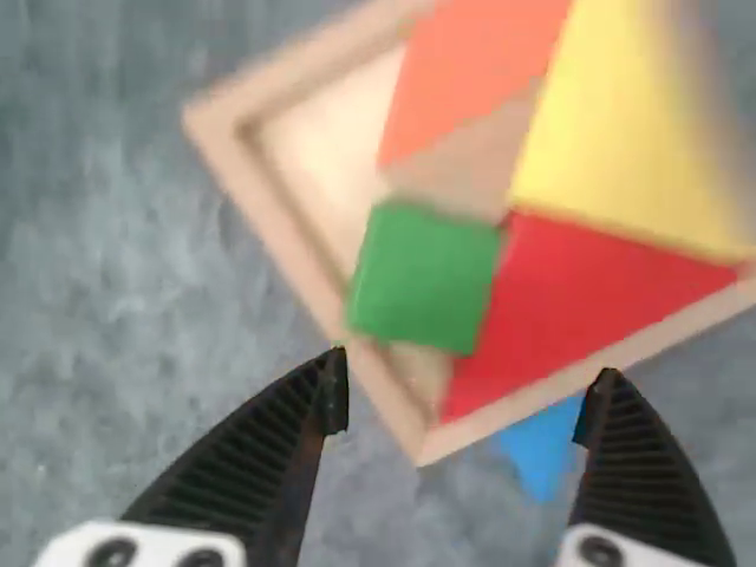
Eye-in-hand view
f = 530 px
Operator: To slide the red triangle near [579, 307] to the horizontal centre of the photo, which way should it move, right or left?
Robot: left
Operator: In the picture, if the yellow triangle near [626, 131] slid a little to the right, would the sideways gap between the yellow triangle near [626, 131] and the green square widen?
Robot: yes
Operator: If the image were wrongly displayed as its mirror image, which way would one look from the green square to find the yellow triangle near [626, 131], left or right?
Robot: left
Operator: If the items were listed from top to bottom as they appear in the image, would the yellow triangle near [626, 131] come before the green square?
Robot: yes
